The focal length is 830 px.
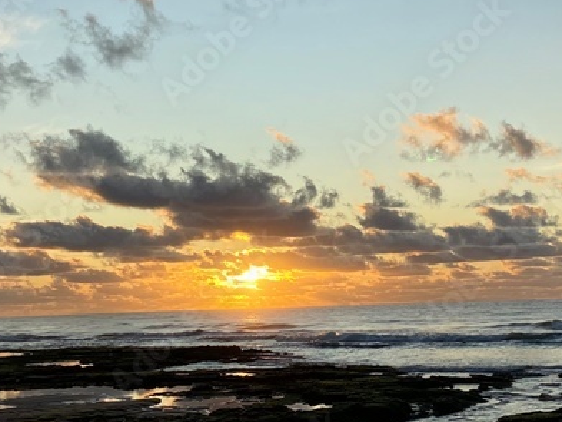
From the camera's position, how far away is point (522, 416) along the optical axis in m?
31.7

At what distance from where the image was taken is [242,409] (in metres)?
35.0

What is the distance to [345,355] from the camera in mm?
77154

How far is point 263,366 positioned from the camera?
61751 mm

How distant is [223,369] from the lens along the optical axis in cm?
5963

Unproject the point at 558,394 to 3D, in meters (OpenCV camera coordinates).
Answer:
(14.23, 9.41, 41.68)

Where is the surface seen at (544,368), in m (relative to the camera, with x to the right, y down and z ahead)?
(18.69, 11.20, 57.81)

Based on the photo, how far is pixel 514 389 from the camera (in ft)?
145

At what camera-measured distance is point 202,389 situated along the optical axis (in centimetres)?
4570

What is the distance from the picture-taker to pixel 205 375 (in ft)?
179

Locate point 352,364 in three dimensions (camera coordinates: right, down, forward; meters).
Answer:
(5.61, 11.94, 64.14)

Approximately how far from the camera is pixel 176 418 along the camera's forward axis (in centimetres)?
3352
